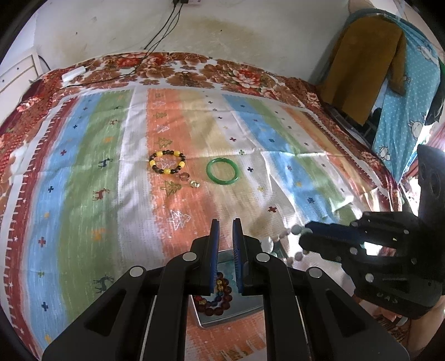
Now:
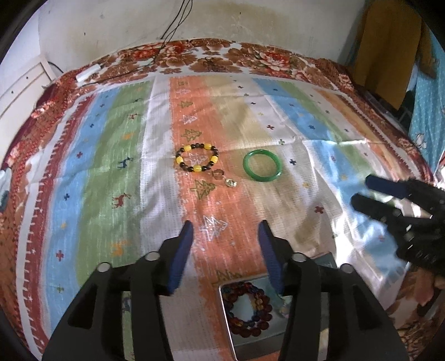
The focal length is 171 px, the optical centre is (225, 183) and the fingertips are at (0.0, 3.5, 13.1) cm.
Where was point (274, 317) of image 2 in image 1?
[234, 298]
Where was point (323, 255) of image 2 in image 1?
[275, 246]
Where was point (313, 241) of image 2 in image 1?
[265, 235]
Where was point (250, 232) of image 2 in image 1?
[210, 224]
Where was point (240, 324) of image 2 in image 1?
[203, 302]
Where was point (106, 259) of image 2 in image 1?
[86, 244]
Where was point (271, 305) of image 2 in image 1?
[230, 287]
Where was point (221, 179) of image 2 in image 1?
[186, 181]
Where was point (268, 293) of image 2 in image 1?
[227, 275]
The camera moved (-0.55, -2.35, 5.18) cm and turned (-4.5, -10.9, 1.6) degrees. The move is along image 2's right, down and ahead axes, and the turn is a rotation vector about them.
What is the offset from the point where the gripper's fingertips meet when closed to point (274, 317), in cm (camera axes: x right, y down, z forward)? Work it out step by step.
Match in image 1: (234, 298)
Lens distortion: too large to triangulate
Depth by eye ≈ 16.7 cm
Right of the camera ≈ 6.5 cm
Down from the camera ≈ 17.8 cm
Offset = (right, down, depth) - fingertips = (6.5, 17.8, 16.7) - (0.0, 3.5, 13.1) = (6.5, 14.3, 3.6) cm
Between the fingers? no
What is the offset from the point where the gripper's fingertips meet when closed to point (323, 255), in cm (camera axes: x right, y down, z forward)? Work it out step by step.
Match in image 1: (275, 246)
Lens distortion: too large to triangulate
Depth by eye ≈ 16.5 cm
Right of the camera ≈ 11.5 cm
Down from the camera ≈ 8.5 cm
Offset = (right, down, depth) - fingertips = (11.5, 8.5, 16.5) - (0.0, 3.5, 13.1) = (11.5, 5.0, 3.4) cm
Between the fingers? no
